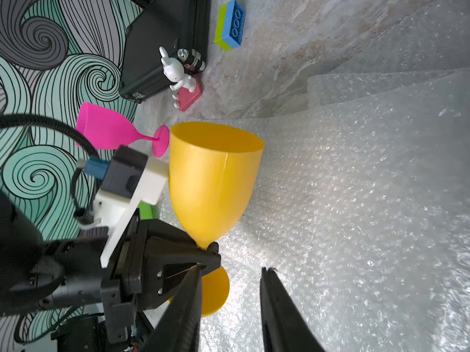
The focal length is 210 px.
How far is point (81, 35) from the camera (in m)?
0.591
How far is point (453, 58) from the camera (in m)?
0.193
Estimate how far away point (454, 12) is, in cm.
19.8
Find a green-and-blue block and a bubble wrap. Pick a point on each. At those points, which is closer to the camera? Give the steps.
Green-and-blue block: pixel (231, 13), depth ≈ 36.6 cm
Bubble wrap: pixel (383, 217), depth ≈ 20.3 cm
Compare the depths: 20.3 < 36.6
Closer: bubble wrap
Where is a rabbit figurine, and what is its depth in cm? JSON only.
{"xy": [175, 73], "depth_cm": 39.2}
